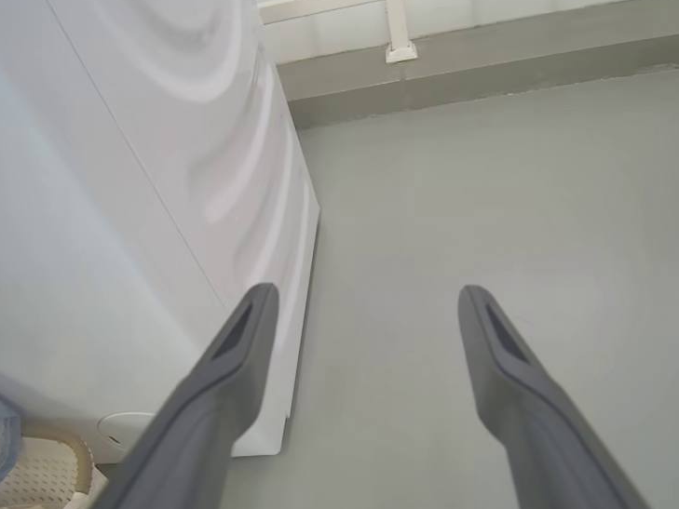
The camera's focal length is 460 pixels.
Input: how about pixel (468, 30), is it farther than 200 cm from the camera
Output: no
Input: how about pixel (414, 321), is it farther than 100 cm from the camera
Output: no
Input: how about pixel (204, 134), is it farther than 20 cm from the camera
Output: yes
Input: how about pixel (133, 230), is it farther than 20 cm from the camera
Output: yes
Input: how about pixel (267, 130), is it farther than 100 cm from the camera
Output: no
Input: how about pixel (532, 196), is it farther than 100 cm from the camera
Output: no
